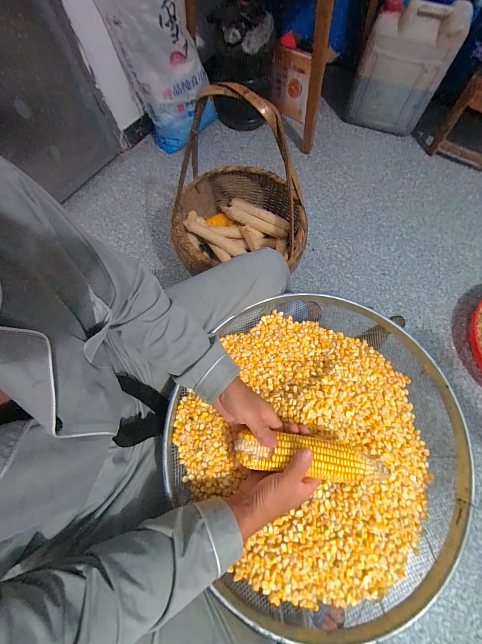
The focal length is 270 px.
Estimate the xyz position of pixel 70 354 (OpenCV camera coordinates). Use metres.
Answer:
(-0.180, 0.031, 0.294)

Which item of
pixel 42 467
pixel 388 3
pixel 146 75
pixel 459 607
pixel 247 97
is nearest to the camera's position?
pixel 42 467

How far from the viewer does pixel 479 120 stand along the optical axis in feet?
3.332

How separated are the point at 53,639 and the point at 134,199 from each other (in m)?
1.183

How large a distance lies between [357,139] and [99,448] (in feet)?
4.918

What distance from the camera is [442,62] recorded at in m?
0.983

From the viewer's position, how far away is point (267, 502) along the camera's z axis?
384 mm

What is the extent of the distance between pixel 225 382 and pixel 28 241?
296 mm

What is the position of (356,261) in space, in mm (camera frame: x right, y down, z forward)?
(450, -243, 1034)

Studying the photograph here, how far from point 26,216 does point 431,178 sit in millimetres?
1500

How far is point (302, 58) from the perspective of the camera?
94.2 centimetres

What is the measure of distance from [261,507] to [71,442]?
25.6 centimetres

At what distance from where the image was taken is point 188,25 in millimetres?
952

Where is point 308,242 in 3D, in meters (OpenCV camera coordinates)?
(0.269, -0.322, 1.055)

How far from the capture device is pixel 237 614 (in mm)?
390

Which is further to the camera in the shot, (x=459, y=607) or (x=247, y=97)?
(x=459, y=607)

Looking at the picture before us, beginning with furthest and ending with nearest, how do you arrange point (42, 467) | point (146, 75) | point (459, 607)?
point (146, 75) → point (459, 607) → point (42, 467)

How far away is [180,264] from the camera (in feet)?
3.365

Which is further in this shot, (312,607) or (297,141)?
(297,141)

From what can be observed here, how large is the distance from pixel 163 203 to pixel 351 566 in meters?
1.167

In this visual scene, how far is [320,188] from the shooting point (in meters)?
1.124

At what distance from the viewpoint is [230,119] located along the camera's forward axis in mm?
1170

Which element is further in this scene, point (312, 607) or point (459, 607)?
point (459, 607)
